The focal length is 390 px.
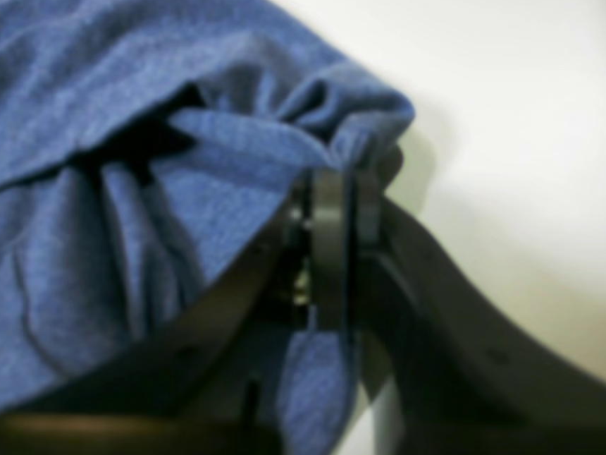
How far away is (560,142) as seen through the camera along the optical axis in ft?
0.339

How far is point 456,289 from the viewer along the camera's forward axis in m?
0.070

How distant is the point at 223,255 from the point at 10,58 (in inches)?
5.01

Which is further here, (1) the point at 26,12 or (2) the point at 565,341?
(1) the point at 26,12

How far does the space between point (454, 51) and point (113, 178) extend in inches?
4.78

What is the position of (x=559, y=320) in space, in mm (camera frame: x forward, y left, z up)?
(97, -68, -25)

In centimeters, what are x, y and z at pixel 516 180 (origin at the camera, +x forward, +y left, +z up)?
(10.6, -6.2, 1.4)

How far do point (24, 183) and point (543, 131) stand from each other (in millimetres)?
180

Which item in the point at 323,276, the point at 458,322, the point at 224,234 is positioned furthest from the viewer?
the point at 224,234

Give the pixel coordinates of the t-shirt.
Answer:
[63, 195]

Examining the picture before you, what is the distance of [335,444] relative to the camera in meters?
0.109

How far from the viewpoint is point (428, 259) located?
78mm

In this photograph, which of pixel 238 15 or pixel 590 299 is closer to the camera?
pixel 590 299

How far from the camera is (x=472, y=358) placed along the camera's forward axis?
0.178 feet

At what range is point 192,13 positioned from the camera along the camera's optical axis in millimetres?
145

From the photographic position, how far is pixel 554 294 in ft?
0.322

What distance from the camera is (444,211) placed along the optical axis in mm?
113
